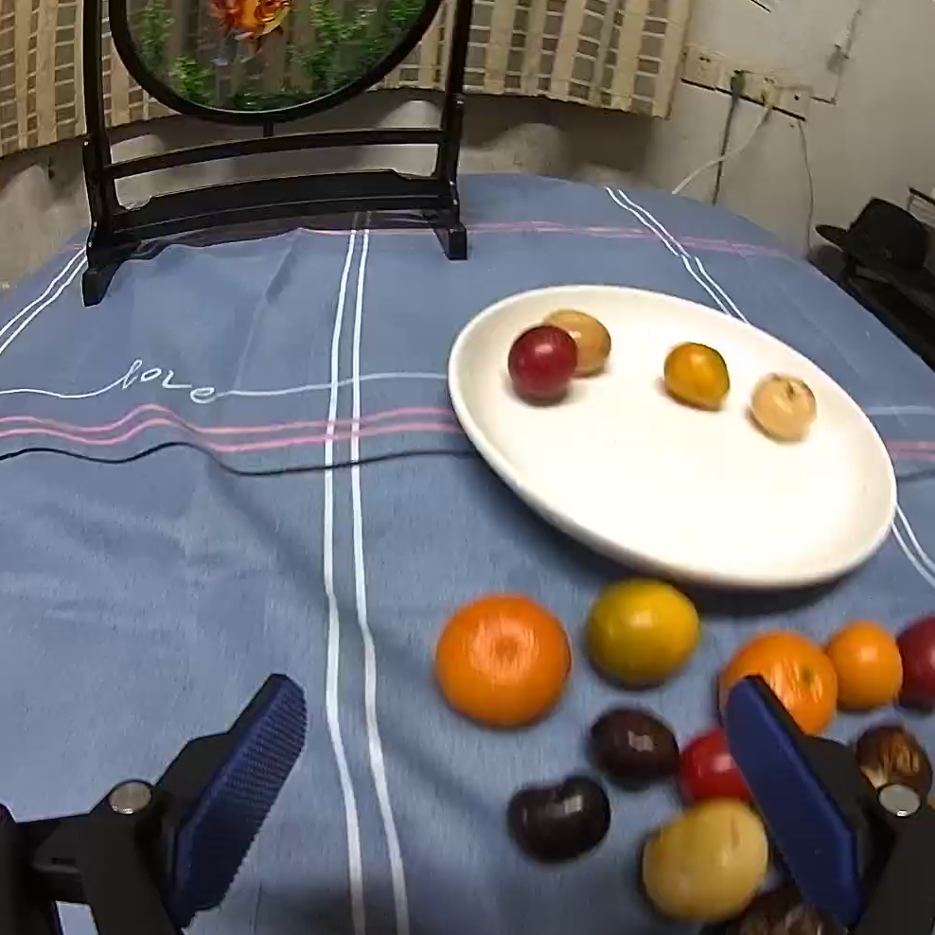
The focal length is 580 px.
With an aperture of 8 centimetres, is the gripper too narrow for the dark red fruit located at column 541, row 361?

No.

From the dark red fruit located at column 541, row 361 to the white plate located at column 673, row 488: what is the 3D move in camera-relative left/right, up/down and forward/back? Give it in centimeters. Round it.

Right by 7 centimetres, down by 7 centimetres, back by 1 centimetre.

